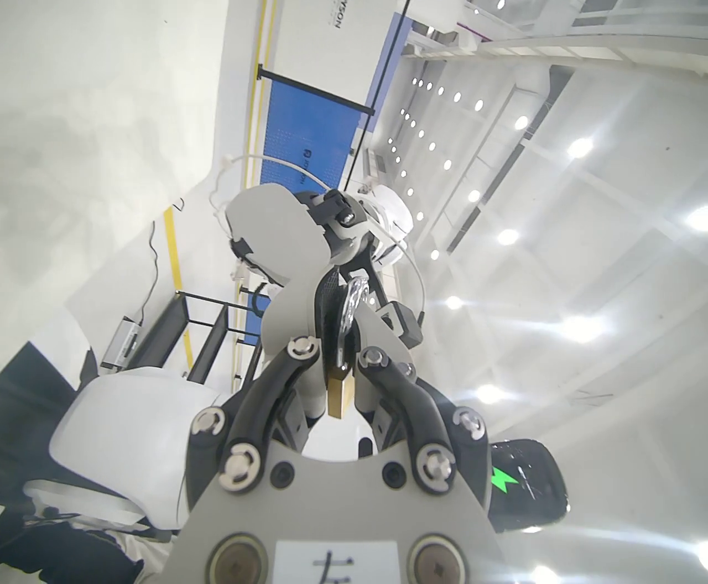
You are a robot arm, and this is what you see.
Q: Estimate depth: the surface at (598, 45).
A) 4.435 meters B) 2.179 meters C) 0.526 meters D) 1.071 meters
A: A
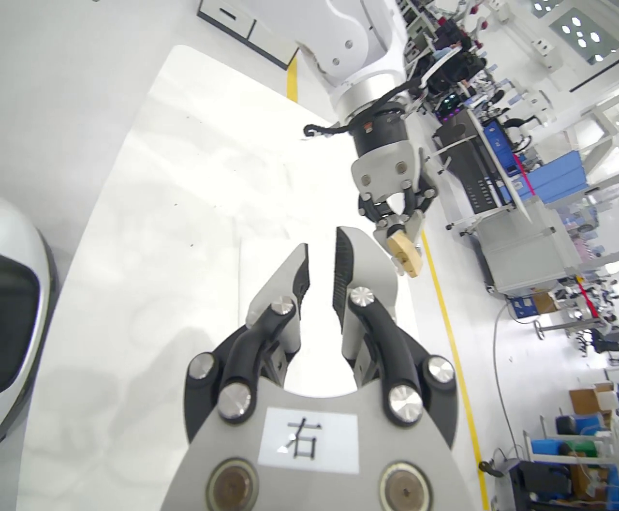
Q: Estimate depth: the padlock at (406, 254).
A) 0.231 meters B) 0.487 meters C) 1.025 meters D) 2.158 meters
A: A
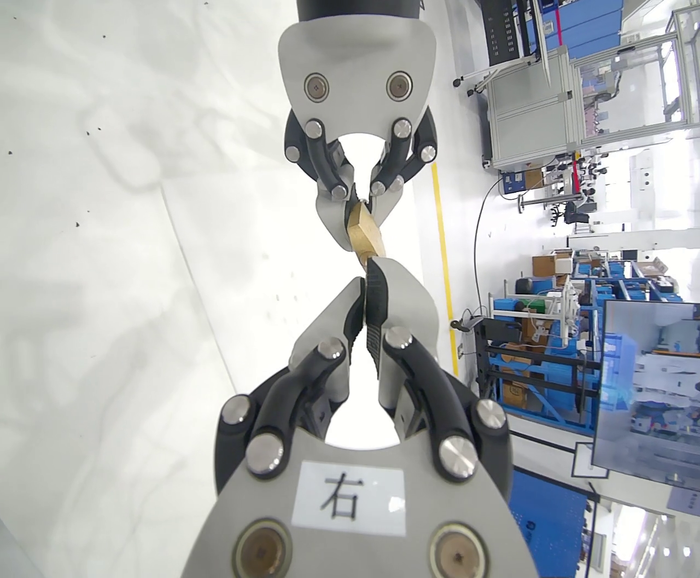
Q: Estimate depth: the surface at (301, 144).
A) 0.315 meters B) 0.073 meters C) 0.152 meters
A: C
